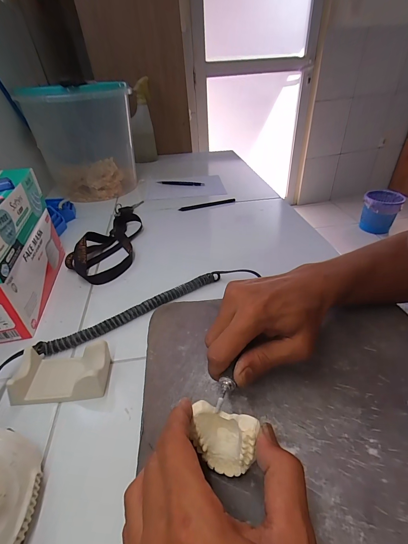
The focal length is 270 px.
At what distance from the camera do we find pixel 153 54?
0.900 meters

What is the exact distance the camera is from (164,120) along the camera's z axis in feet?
3.219

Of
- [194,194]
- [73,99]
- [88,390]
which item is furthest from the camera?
[194,194]

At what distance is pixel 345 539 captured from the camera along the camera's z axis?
0.182m

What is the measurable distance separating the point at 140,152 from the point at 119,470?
0.895 m

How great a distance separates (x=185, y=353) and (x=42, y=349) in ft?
0.530

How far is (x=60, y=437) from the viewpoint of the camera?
0.243 metres

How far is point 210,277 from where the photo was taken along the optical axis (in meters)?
0.401

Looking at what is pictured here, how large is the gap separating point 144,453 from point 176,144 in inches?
42.28

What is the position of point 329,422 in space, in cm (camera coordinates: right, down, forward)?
(11.1, 13.3, 24.1)

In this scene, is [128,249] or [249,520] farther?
[128,249]

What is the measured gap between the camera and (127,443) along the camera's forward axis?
0.237 metres

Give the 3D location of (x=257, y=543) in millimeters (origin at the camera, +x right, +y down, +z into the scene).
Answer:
(27, 140, 140)

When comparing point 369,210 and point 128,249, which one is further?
point 369,210

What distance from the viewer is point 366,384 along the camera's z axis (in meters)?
0.269

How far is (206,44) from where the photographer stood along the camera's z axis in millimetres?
1996

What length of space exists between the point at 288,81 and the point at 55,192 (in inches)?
72.70

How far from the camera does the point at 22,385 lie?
268mm

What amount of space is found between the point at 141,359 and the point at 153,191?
0.541 meters

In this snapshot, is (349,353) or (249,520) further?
(349,353)

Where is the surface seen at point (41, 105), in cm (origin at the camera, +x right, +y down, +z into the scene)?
(-32.7, -33.4, 54.7)

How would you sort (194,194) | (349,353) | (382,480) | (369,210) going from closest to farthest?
(382,480) → (349,353) → (194,194) → (369,210)

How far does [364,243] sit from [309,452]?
215.7cm
